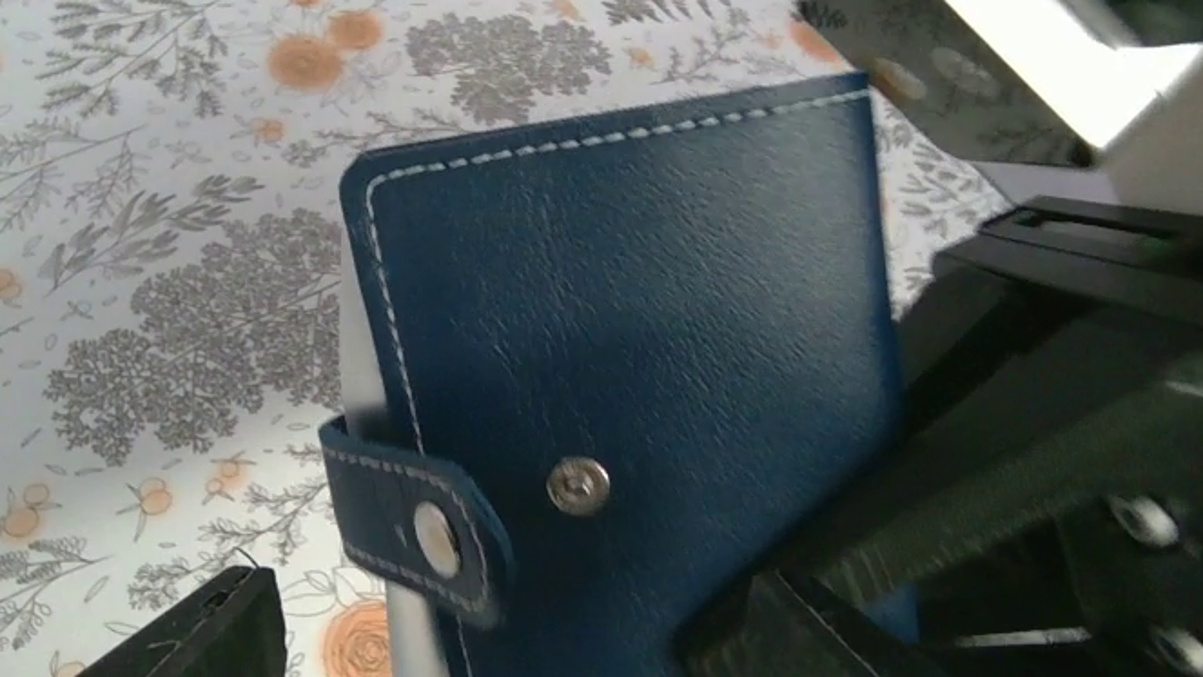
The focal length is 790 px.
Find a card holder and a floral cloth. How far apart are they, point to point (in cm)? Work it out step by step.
Card holder: at (621, 264), depth ≈ 10.8 cm
Floral cloth: at (66, 91), depth ≈ 38.6 cm
Offset in the image plane ≈ 25.6 cm
Depth offset = 38.6 - 10.8 = 27.8 cm
Straight-line distance = √(offset in the image plane² + depth offset²) = √(25.6² + 27.8²) = 37.8 cm
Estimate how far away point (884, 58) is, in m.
0.126
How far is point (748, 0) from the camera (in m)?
0.563
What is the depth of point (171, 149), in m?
0.386
